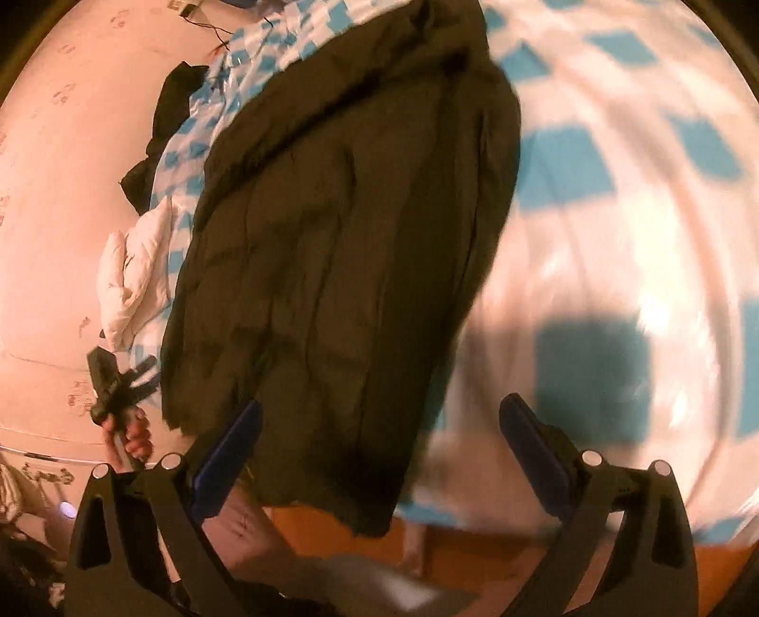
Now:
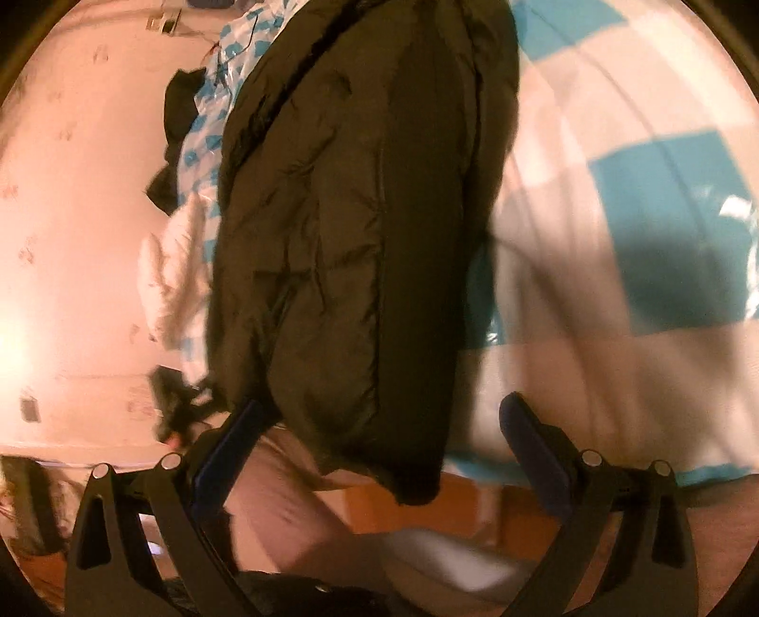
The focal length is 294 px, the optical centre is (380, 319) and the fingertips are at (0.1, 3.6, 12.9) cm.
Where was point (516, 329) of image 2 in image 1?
[458, 420]
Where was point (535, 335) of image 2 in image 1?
[471, 427]
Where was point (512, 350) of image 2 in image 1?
[452, 436]
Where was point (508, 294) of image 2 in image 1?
[455, 399]
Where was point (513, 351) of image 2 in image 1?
[453, 437]
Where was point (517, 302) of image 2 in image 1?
[461, 403]
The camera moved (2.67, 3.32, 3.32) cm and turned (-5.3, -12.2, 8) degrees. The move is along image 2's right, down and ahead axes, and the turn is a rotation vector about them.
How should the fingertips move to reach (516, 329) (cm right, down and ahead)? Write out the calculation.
In image 1: (458, 420)
Lens distortion: too large to triangulate
Depth by eye ≈ 12.8 cm
Right of the camera ≈ 6.4 cm
Down from the camera ≈ 0.5 cm
Offset = (right, down, depth) - fingertips = (6.4, 0.5, 12.8) - (0.1, 3.6, 12.9) = (6.3, -3.1, -0.1) cm
Between the fingers? no
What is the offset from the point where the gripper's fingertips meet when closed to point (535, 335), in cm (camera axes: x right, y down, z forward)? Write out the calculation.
In image 1: (471, 427)
Lens distortion: too large to triangulate
Depth by eye ≈ 12.0 cm
Right of the camera ≈ 7.0 cm
Down from the camera ≈ 0.7 cm
Offset = (right, down, depth) - fingertips = (7.0, 0.7, 12.0) - (0.1, 3.6, 12.9) = (6.9, -2.9, -0.9) cm
Between the fingers? no
